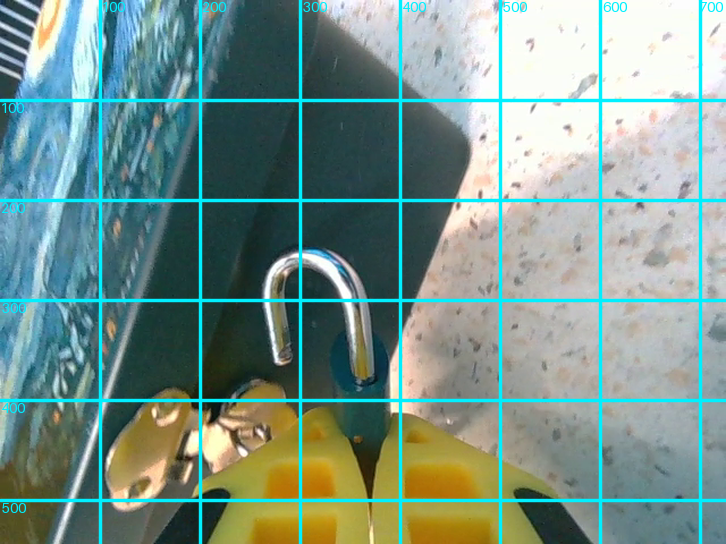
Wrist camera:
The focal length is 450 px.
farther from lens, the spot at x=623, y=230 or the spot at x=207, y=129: spot at x=623, y=230
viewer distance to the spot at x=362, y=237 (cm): 10.0
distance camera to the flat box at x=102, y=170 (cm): 8.3
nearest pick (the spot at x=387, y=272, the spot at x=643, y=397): spot at x=643, y=397
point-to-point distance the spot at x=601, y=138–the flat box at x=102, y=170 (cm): 10.5
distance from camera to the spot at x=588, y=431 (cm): 9.2
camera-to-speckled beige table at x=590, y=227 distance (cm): 9.8
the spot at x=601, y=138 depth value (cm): 10.0
